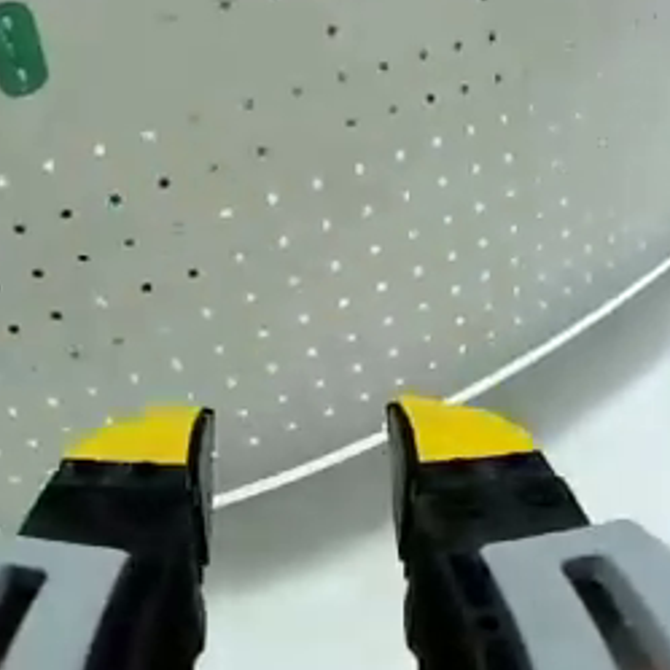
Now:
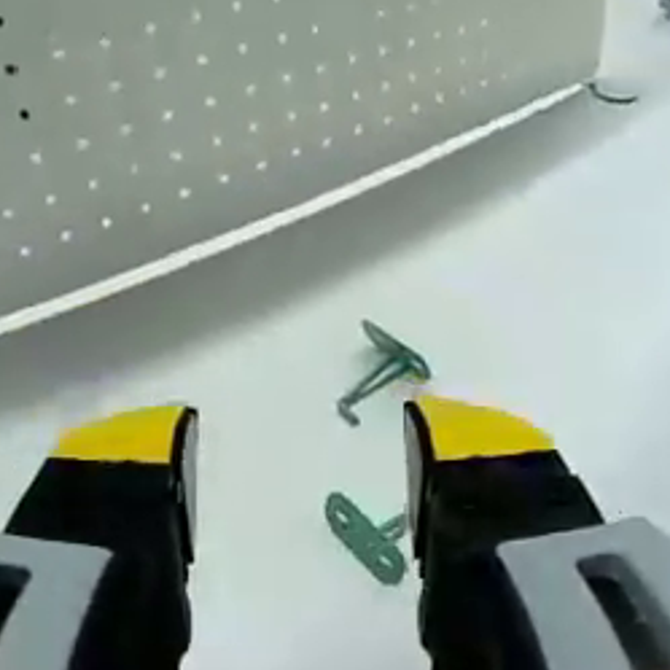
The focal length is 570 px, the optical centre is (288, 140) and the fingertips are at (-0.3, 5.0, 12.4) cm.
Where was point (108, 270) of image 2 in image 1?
[273, 450]
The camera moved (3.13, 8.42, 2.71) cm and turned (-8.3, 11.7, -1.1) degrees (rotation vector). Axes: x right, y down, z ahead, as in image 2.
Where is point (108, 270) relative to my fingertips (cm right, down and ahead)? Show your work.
Match in image 1: (273, 450)
Lens distortion: too large to triangulate
Depth by eye ≈ 32.8 cm
Right of the camera ≈ -10.9 cm
Down from the camera ≈ 7.9 cm
From the fingertips = (right, down, depth) - fingertips = (-10.9, 7.9, 32.8) - (-0.3, 5.0, 12.4) = (-10.6, 2.9, 20.4) cm
Would closing now pinch that exact spot? no
